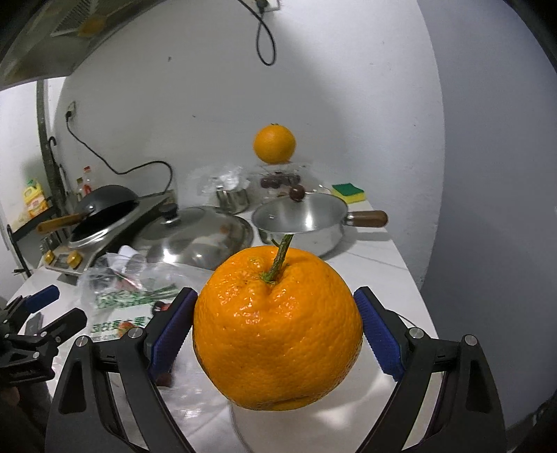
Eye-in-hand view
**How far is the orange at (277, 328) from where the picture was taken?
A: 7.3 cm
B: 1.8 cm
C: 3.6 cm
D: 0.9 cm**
A

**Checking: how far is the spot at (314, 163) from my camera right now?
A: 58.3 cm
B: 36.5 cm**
A

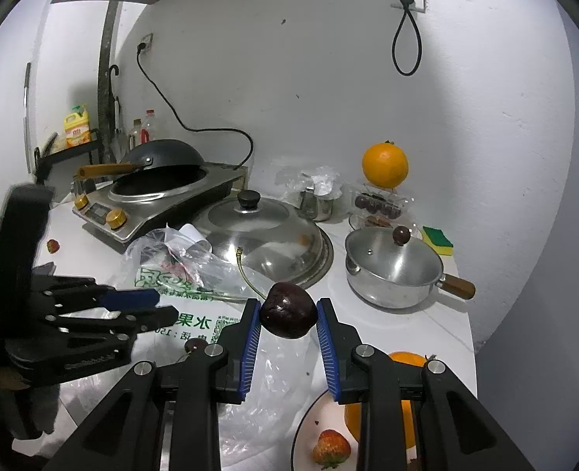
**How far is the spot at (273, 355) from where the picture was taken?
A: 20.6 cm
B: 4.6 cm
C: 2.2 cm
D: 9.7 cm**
A

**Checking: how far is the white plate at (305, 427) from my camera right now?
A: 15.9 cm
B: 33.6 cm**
A

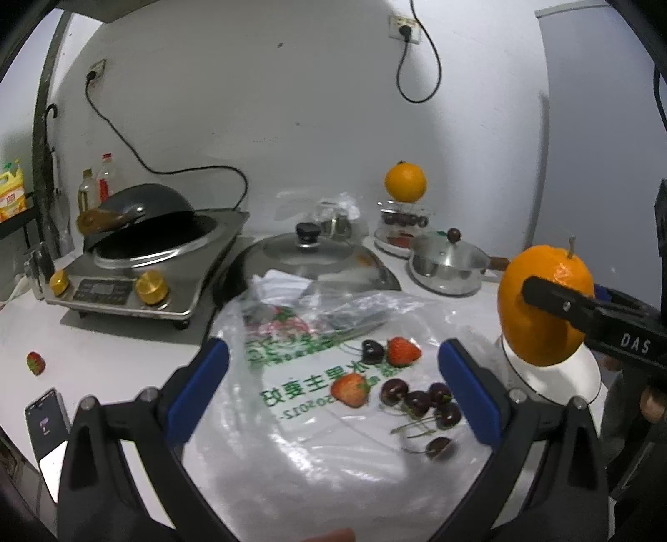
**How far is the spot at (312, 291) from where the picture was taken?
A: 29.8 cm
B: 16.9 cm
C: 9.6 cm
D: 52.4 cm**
A

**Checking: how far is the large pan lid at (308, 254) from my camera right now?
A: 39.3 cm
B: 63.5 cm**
A

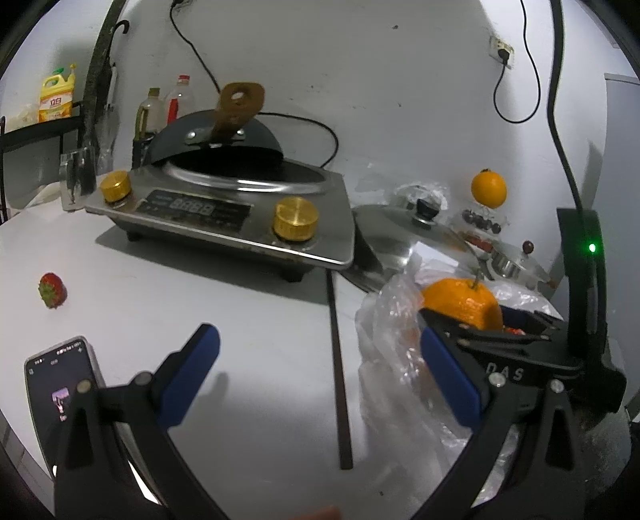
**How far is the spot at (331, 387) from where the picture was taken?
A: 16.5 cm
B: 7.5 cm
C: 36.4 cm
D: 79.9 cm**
A

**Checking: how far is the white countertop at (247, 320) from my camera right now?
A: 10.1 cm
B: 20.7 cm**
B

